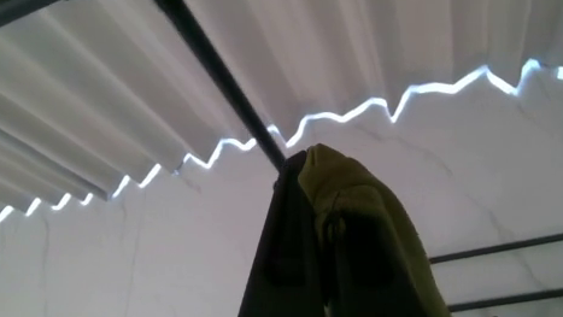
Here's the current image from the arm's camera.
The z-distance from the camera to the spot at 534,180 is 117.3 cm.
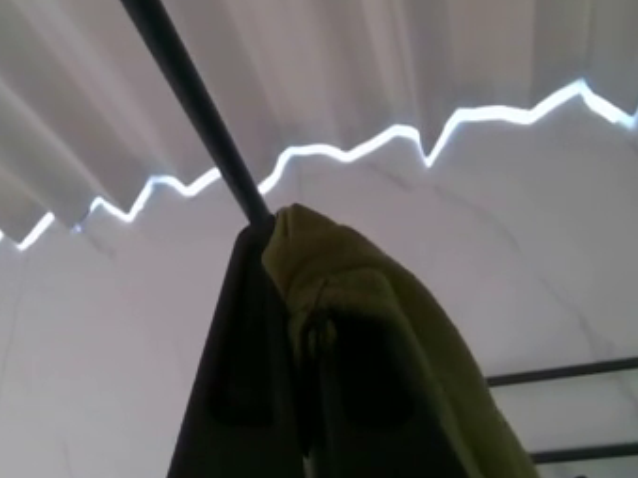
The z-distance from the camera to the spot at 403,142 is 149.8 cm.
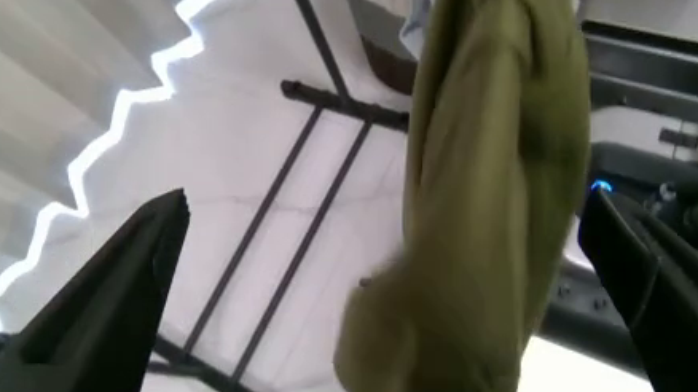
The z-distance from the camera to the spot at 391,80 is 126.5 cm.
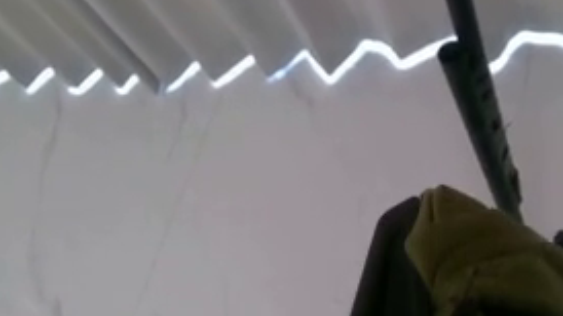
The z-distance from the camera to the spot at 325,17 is 161.5 cm.
